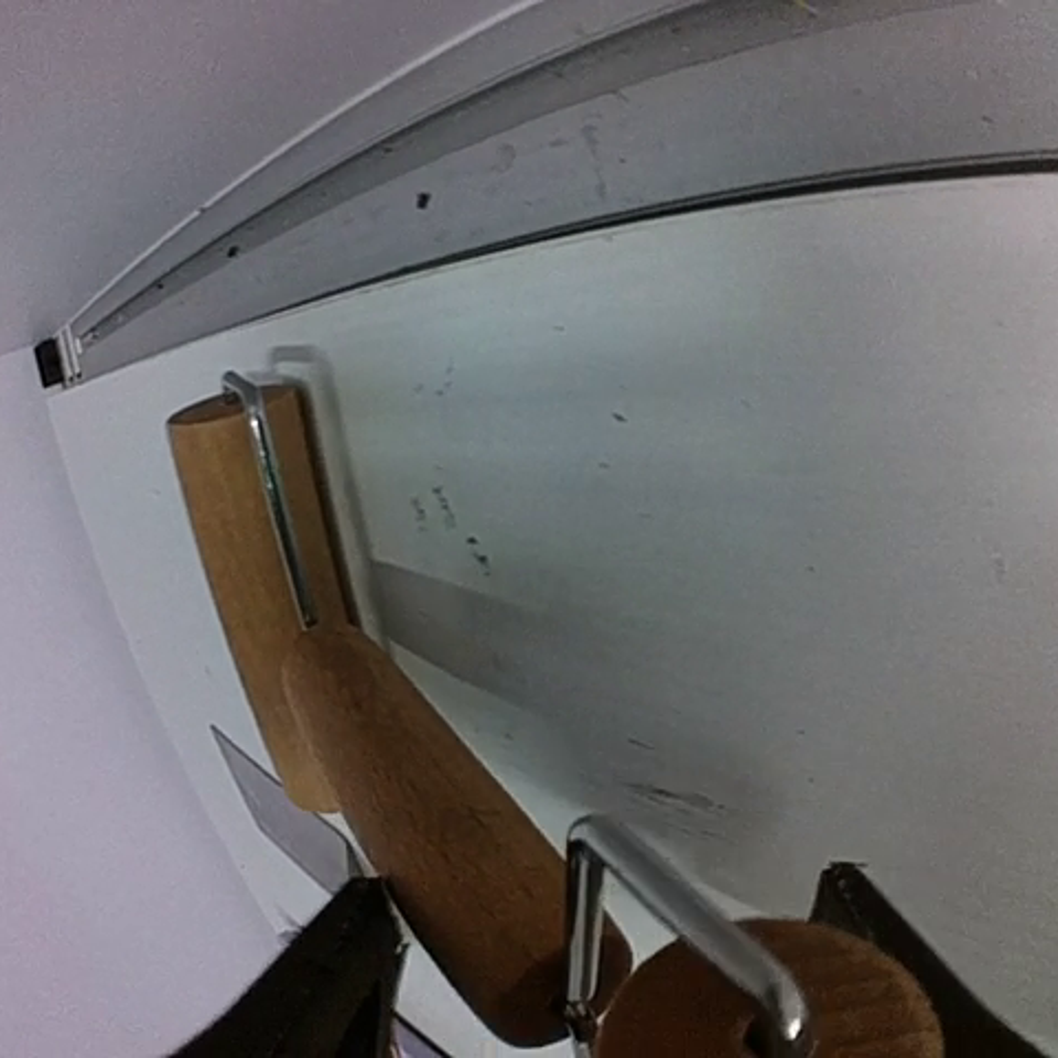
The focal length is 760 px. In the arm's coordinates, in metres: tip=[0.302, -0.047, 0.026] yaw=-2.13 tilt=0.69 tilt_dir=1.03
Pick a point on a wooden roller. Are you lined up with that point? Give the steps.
Wooden roller: at (675, 1012)
Where the gripper would land if it went straight down: (599, 916)
Error right in the image ~ 0.022 m
Error up in the image ~ 0.021 m, after correcting for the viewing angle (in raw pixels, the point is below the landing spot)
Image right, in the arm's axes = (cos(yaw), sin(yaw)) = (cos(-2.13), sin(-2.13)) = (-0.531, -0.848)
Image up, in the arm's axes = (-sin(yaw), cos(yaw)) = (0.848, -0.531)
Move = error right * image right + error up * image up = 0.022 * (-0.531, -0.848) + 0.021 * (0.848, -0.531) = (0.006, -0.030) m
Goal = tip + move = (0.302, -0.047) + (0.006, -0.030) = (0.308, -0.077) m
Distance to move = sqrt(0.006**2 + (-0.030)**2) = 0.031 m
Lined up (within 0.02 m)? 0.031 >= 0.02, so no
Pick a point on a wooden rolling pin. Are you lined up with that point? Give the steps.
Wooden rolling pin: at (470, 865)
Where the gripper would land if it went straight down: (599, 916)
Error right in the image ~ -0.015 m
Error up in the image ~ 0.007 m
Image right, in the arm's axes = (cos(yaw), sin(yaw)) = (cos(-2.13), sin(-2.13)) = (-0.531, -0.848)
Image up, in the arm's axes = (-sin(yaw), cos(yaw)) = (0.848, -0.531)
Move = error right * image right + error up * image up = -0.015 * (-0.531, -0.848) + 0.007 * (0.848, -0.531) = (0.014, 0.009) m
Goal = tip + move = (0.302, -0.047) + (0.014, 0.009) = (0.316, -0.038) m
Distance to move = sqrt(0.014**2 + 0.009**2) = 0.017 m
Lined up (within 0.02 m)? 0.017 < 0.02, so yes
